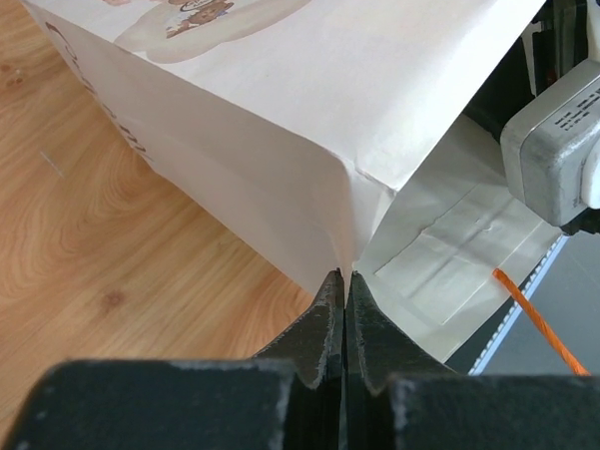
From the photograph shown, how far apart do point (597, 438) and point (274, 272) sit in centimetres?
32.8

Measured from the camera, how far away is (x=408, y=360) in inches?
2.94

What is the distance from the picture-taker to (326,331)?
0.091 meters

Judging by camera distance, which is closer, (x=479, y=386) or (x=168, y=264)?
(x=479, y=386)

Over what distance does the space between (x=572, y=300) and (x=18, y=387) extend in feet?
1.606

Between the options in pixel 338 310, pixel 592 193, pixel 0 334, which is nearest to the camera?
pixel 338 310

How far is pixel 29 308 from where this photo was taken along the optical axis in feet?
1.012

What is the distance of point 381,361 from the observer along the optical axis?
0.074m

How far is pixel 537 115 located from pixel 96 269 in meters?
0.298

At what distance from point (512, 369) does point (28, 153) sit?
0.444 meters

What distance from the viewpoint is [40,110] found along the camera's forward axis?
12.83 inches

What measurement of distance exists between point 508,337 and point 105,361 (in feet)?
1.429

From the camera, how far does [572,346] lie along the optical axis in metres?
0.419

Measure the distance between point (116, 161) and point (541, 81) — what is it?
286mm

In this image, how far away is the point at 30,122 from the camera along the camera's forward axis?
12.72 inches

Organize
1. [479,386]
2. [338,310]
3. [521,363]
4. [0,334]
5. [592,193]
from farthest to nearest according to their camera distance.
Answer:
1. [521,363]
2. [0,334]
3. [592,193]
4. [338,310]
5. [479,386]

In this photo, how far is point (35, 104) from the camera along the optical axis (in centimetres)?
32.5

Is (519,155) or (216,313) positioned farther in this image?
(216,313)

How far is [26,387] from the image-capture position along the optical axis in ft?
0.993

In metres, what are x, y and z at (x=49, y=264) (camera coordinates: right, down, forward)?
(-0.170, 0.028, 0.315)

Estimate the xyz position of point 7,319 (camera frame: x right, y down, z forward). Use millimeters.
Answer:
(-191, 63, 305)

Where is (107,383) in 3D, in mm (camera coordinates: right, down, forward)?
(-15, 12, 35)

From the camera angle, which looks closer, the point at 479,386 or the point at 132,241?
the point at 479,386
